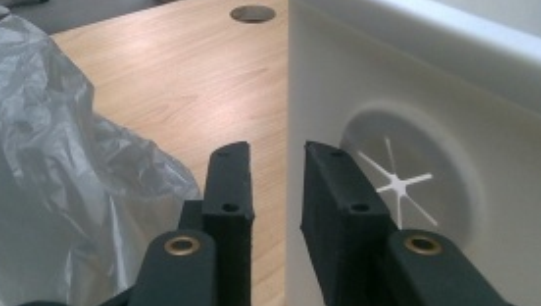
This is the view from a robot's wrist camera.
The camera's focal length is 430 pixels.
The picture puts the star-cut round port seen at column 400, row 185 at a depth of 9 cm.
The picture puts the spot at pixel column 412, row 212 at a depth of 9 cm.
Along the camera's viewing axis, the spot at pixel column 408, row 110 is 9 cm out.
In this image, the depth of the spot at pixel column 516, row 130 is roughly 7 cm.
The z-distance from the camera to the spot at pixel column 447, row 40 is 7 cm.
